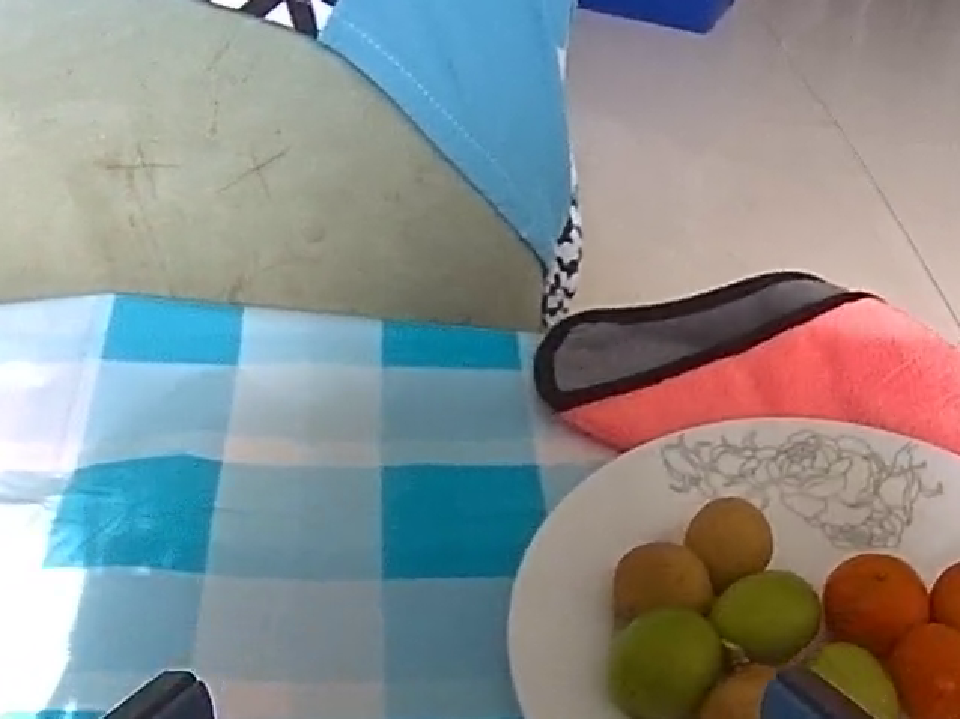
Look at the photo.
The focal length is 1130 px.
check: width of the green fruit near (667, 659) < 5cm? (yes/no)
yes
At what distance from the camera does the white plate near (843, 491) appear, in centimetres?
37.7cm
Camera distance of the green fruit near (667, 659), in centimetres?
29.2cm
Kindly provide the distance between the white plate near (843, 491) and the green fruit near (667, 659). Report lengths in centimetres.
12.0cm
